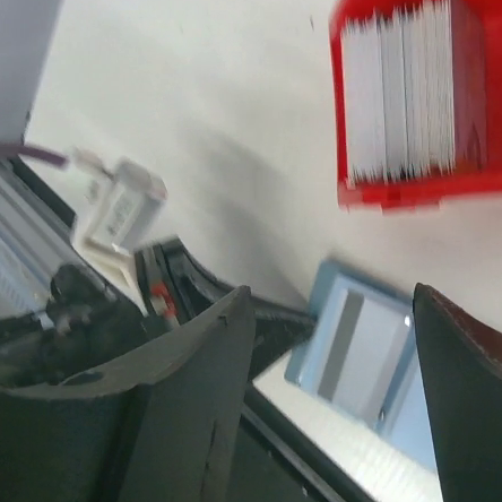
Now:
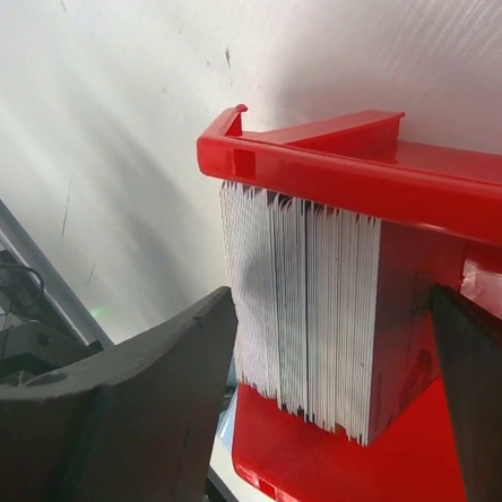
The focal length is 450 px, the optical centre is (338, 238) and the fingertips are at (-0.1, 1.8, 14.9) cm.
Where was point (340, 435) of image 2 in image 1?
[435, 175]
